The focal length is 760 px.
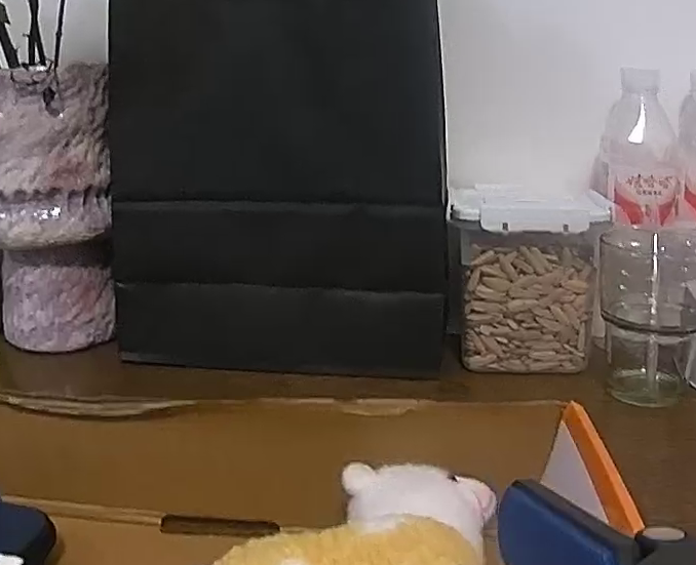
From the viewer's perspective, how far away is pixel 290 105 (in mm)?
537

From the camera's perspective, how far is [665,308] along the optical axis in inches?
20.32

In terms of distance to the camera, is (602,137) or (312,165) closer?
(312,165)

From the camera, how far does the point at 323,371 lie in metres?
0.572

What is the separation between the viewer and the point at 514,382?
1.806 feet

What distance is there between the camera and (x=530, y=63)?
0.607 meters

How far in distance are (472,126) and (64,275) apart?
36.4 centimetres

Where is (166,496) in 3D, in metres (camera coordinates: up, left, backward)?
(-0.107, 0.088, -0.361)

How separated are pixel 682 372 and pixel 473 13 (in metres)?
0.328

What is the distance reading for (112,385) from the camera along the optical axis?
1.822 ft

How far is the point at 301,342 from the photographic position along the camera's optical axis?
570mm

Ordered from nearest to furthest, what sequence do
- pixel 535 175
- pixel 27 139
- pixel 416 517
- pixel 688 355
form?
pixel 416 517, pixel 688 355, pixel 27 139, pixel 535 175

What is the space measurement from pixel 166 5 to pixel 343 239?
221mm

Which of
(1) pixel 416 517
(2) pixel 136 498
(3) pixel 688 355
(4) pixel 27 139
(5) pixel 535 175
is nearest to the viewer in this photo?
(1) pixel 416 517

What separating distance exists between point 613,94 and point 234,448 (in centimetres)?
44.3

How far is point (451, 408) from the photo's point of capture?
13.25 inches

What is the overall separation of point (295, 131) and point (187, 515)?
0.950ft

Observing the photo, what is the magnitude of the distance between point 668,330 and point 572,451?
9.42 inches

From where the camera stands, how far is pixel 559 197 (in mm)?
572

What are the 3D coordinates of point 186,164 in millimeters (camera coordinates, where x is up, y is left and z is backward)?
(89, 120, -561)

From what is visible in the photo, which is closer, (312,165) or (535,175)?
(312,165)

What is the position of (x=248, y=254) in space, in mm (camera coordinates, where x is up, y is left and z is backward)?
(21, 73, -565)

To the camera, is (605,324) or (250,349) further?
(250,349)
